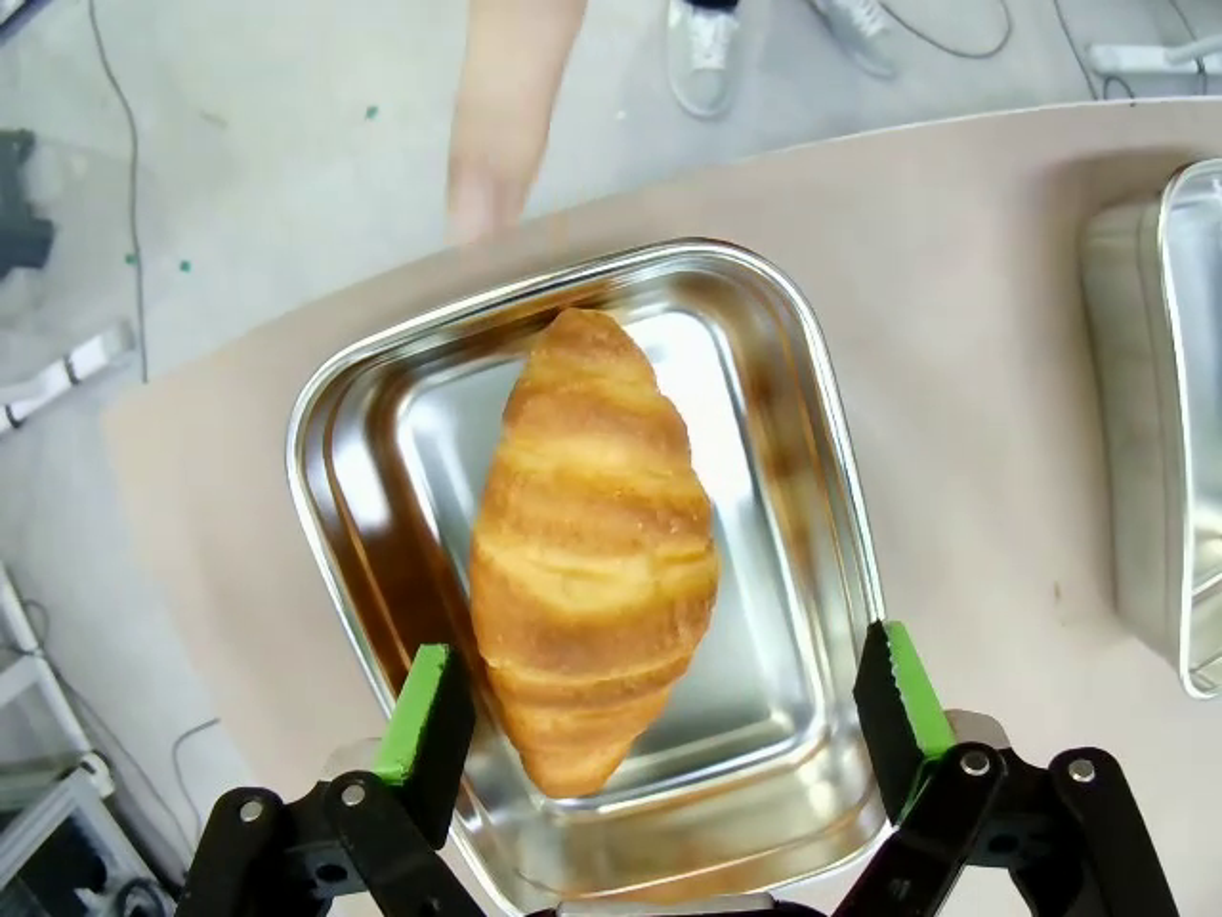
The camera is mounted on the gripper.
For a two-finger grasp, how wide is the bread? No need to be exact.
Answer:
roughly 7 centimeters
